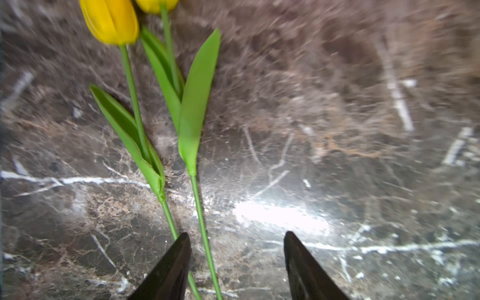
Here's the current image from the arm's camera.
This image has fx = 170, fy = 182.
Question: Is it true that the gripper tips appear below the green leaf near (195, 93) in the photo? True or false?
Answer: True.

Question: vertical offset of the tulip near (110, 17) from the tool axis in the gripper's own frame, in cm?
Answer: The up/down move of the end effector in its own frame that lines it up with the tulip near (110, 17) is 11 cm up.

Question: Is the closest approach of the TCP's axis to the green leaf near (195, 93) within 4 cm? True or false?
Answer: false

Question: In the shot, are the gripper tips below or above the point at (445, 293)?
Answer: The gripper tips appear above the point at (445, 293) in the shot.

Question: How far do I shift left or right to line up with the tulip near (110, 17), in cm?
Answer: To be in line with the tulip near (110, 17), the fingertips should slide 8 cm left.

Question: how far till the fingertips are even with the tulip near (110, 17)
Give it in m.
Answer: The fingertips would draw level with the tulip near (110, 17) after a forward move of 0.07 m.

